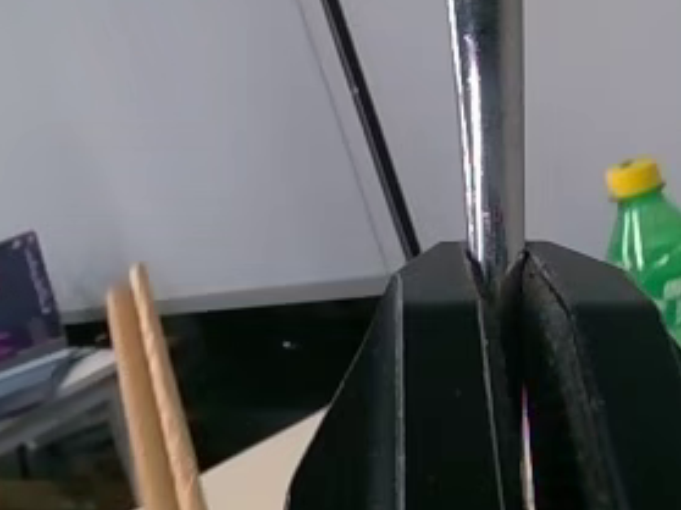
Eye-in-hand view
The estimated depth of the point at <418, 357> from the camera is 0.07 meters.
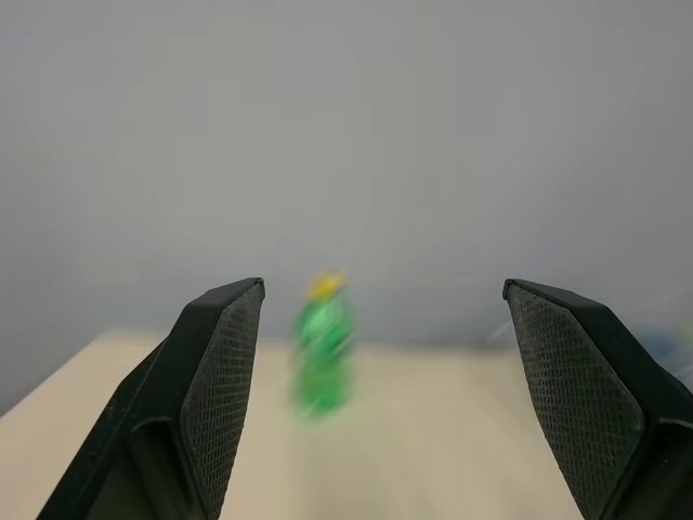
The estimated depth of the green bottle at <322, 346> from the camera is 0.47 meters.
